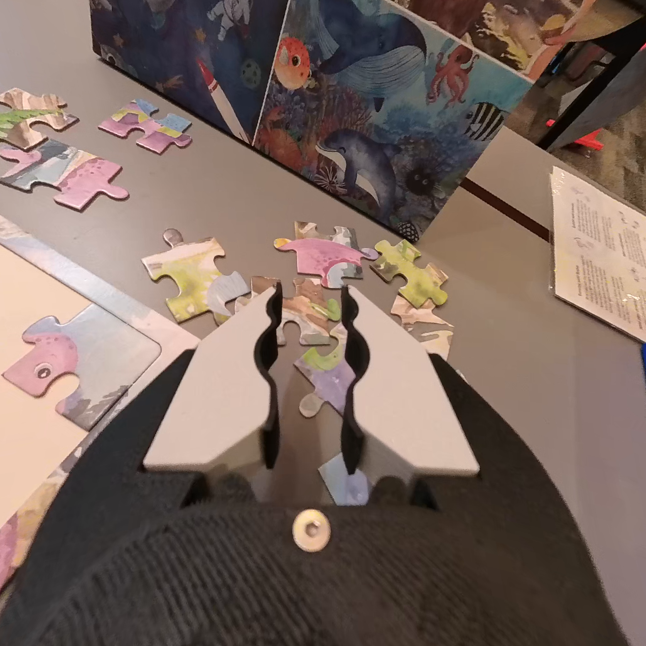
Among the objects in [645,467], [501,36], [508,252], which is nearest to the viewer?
[501,36]

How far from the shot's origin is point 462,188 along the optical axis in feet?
0.997

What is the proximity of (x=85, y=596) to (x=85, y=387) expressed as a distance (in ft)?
0.404

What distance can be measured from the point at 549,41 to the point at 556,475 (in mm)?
238

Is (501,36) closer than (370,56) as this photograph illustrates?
Yes

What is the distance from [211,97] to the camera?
231 mm

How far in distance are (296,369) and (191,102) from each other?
22.8 cm

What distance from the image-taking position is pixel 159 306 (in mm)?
166

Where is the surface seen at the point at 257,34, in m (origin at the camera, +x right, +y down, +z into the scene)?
(-0.044, -0.191, 0.200)

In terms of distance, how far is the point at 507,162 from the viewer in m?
0.353

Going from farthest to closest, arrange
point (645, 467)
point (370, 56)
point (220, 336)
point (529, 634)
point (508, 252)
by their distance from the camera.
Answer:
point (508, 252) > point (645, 467) > point (370, 56) > point (220, 336) > point (529, 634)

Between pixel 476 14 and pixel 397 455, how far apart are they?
0.226 metres

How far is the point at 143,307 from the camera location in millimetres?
163

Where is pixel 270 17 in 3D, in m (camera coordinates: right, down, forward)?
(-0.034, -0.195, 0.192)

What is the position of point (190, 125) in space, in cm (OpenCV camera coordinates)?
(-10.5, -15.6, 23.7)

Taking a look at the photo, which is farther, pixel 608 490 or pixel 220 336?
pixel 608 490

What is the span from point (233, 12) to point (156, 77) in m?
0.082

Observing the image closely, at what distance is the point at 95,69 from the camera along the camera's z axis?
0.236 metres

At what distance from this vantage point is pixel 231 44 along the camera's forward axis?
20.8cm

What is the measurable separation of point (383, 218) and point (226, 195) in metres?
0.119

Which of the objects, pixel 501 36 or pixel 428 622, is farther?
pixel 501 36

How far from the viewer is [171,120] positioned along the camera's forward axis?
232 millimetres

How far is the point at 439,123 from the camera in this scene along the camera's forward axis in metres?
0.196
